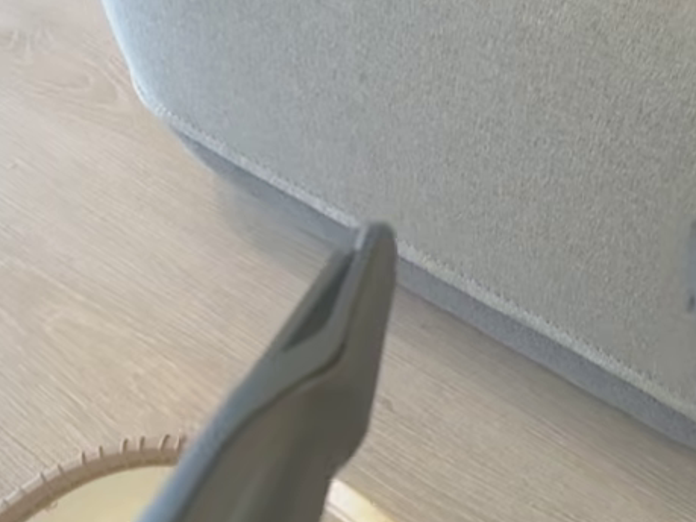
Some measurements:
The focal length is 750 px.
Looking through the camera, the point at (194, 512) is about 0.073 m away.
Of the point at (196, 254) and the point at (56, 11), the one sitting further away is the point at (56, 11).
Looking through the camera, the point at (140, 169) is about 0.698 m away.
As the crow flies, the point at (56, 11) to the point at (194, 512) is 0.888 m.
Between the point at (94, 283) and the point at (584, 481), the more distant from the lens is the point at (94, 283).
